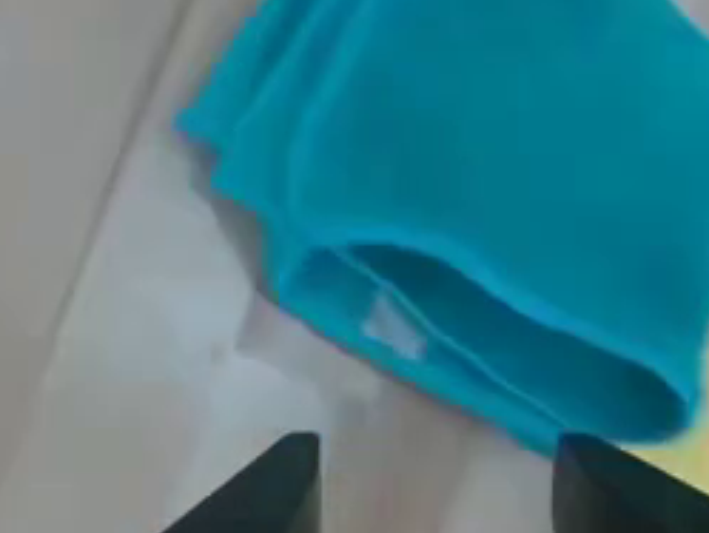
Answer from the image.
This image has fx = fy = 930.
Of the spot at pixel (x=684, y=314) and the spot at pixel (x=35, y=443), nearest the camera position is the spot at pixel (x=35, y=443).
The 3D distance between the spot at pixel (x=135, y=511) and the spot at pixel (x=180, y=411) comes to 28 mm.
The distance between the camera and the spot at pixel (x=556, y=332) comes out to 259 mm.
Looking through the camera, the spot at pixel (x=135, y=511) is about 234 mm away.
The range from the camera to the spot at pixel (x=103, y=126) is 236 mm.
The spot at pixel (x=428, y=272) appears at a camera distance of 253 mm.
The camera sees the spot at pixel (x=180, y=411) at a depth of 240 mm.
